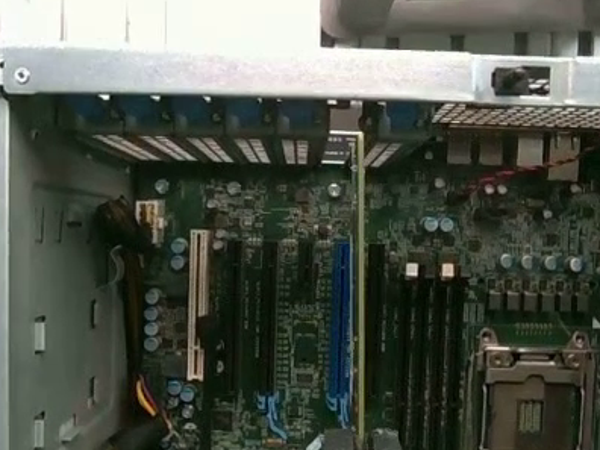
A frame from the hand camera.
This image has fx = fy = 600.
Input: Tell which is farther away: the computer case at column 58, row 91 or the spot at column 599, row 378.
Output: The spot at column 599, row 378.
Input: Length of the straight line joining the spot at column 599, row 378 and the computer case at column 58, row 91 in inches? A rough figure will do.
Output: 13 inches.
Input: Depth estimate for the spot at column 503, row 14, please. [inches] A rough figure will do.
Output: 14 inches.
Input: How far does the spot at column 397, row 344 sit from the spot at column 555, row 75 in inches? A rough figure will do.
Output: 7 inches.
Input: Can you tell how far the spot at column 397, row 344 is from the camera in inches? A rough figure will do.
Output: 14 inches.
Input: the spot at column 493, row 225 further than 23 inches from cam
(yes/no)
Output: No.
Input: I want the one farther from the camera, the spot at column 555, row 75 or the spot at column 162, row 23.
Output: The spot at column 162, row 23.
Input: How far apart are the spot at column 241, row 62 and the spot at column 162, row 23 in real space, point to point in inches? A rough figure will do.
Output: 8 inches.
